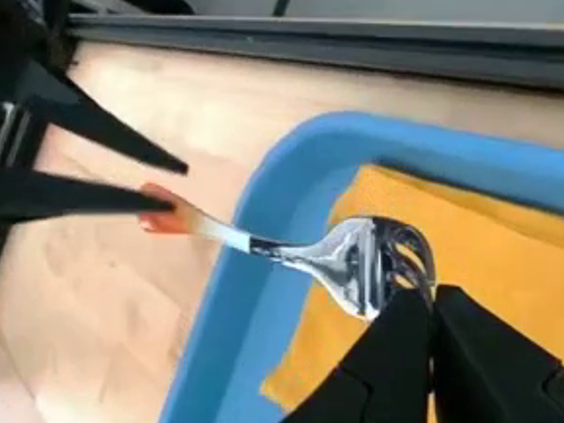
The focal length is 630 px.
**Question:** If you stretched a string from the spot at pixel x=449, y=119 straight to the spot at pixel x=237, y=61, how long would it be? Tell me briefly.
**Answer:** Around 7.6 inches.

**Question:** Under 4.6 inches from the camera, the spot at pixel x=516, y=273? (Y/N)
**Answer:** N

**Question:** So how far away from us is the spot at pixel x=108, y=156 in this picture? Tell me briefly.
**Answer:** Estimated at 21.3 inches.

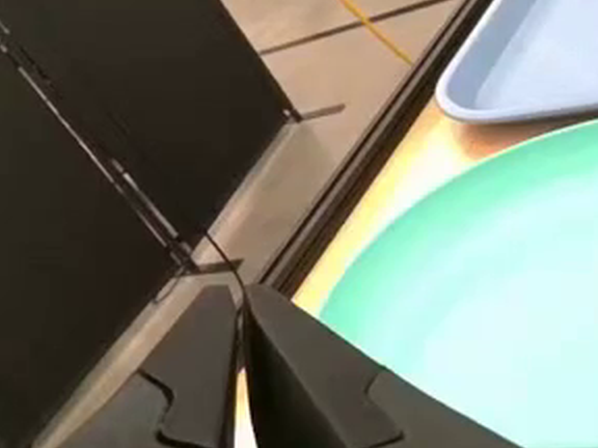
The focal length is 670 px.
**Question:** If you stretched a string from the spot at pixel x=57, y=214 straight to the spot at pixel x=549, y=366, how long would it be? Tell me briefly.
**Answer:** Around 76.4 inches.

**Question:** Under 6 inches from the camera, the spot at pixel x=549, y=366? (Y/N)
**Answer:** N

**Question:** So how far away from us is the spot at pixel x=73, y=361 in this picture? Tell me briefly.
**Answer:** Estimated at 84.3 inches.

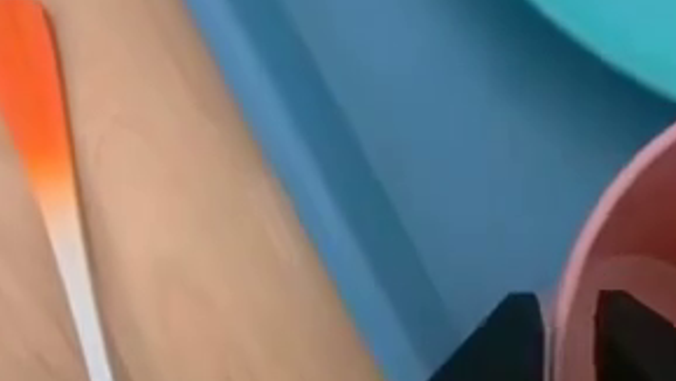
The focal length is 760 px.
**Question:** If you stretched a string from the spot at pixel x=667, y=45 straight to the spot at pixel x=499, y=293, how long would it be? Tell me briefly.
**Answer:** Around 3.2 inches.

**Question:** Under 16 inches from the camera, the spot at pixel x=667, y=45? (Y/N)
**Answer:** Y

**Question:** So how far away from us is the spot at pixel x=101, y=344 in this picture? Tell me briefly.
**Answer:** Estimated at 8.1 inches.

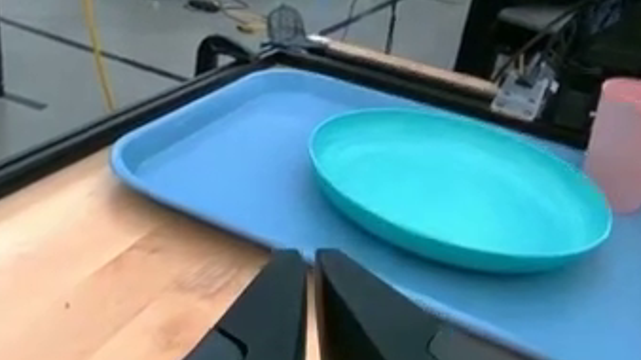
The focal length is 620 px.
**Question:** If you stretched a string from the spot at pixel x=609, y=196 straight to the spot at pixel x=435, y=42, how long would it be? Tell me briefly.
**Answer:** Around 118.3 inches.

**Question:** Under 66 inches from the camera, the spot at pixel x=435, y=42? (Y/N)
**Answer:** N

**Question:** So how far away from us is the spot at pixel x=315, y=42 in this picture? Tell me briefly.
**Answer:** Estimated at 34.6 inches.

